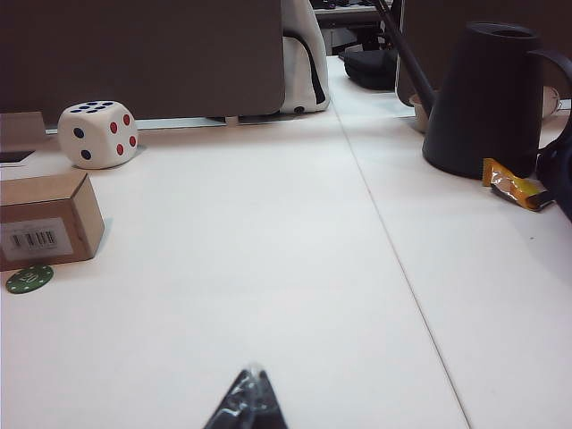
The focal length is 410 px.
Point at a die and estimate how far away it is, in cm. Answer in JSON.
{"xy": [97, 133], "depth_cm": 56.2}
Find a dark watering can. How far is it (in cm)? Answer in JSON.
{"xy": [487, 97], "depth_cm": 47.6}
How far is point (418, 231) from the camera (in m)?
0.415
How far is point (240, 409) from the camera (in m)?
0.083
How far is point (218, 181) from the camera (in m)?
0.541
